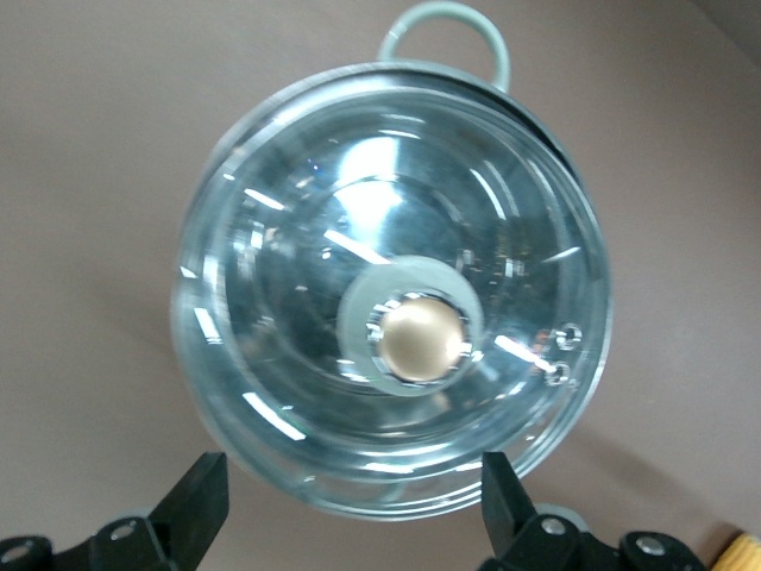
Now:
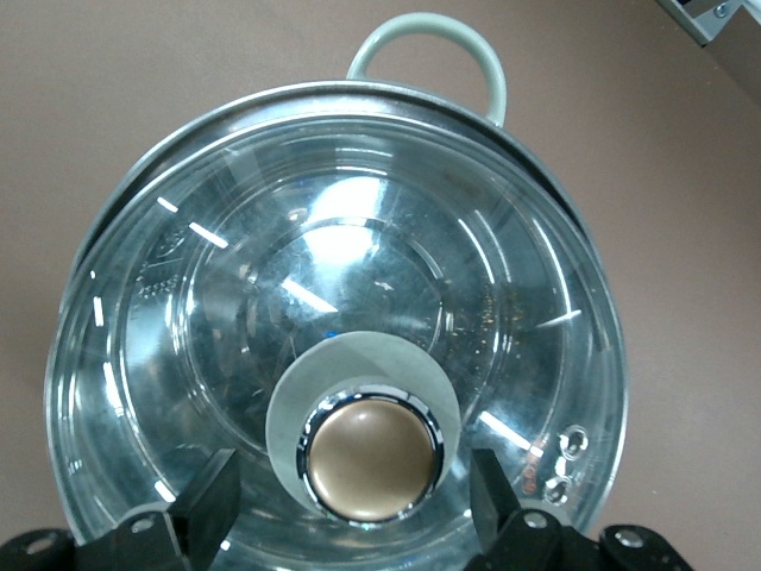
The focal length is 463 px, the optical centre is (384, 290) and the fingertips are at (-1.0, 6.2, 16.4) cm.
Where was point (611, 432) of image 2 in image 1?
[600, 330]
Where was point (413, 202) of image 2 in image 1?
[433, 158]
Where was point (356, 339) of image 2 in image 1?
[401, 261]
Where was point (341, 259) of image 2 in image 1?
[377, 210]
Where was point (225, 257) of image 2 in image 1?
[282, 217]
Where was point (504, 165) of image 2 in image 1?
[508, 123]
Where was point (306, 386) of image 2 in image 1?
[368, 295]
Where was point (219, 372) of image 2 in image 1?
[283, 308]
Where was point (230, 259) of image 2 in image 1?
[286, 219]
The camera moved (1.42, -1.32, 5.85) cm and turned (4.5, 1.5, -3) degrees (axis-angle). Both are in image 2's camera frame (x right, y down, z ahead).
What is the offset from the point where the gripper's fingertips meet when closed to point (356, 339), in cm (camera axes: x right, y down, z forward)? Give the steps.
Same point in image 1: (401, 261)
Lens distortion: small
With the camera's turn undone = (401, 261) rotated by (-4.5, -1.5, 3) degrees = (389, 298)
Parallax in y = 298 - 339 = -41 px
Pixels from centre = 298 - 290 = 8 px
Depth = (focal length × move down - pixels from centre × move ahead) / parallax = (463 × (-1.32) - 8 × 5.85) / (-41) = (-611.16 - 46.8) / (-41) = -657.96 / (-41) = 16.0 cm
Right of the camera = (x - centre x) × depth / focal length = (356 - 384) × 16.0 / 463 = -1.0 cm
Down from the camera = (y - centre y) × depth / focal length = (339 - 290) × 16.0 / 463 = 1.7 cm
From the fingertips = (right, down, depth) - fingertips = (-1.0, 1.7, 16.0) - (-1.0, 6.2, 16.4) = (0.0, -4.5, -0.4) cm
Is that point where the fingertips would close? no
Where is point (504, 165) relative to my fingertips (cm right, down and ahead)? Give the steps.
Same point in image 1: (508, 123)
Lens distortion: small
With the camera's turn undone = (508, 123) rotated by (-4.5, -1.5, 3) degrees = (500, 170)
Parallax in y = 170 - 165 = 5 px, too small to triangulate
Estimated depth ≈ 16.7 cm
Right of the camera = (x - centre x) × depth / focal length = (504 - 384) × 16.7 / 463 = 4.3 cm
Down from the camera = (y - centre y) × depth / focal length = (165 - 290) × 16.7 / 463 = -4.5 cm
From the fingertips = (right, down, depth) - fingertips = (4.3, -4.5, 16.7) - (-1.0, 6.2, 16.4) = (5.3, -10.7, 0.3) cm
Is that point where the fingertips would close? no
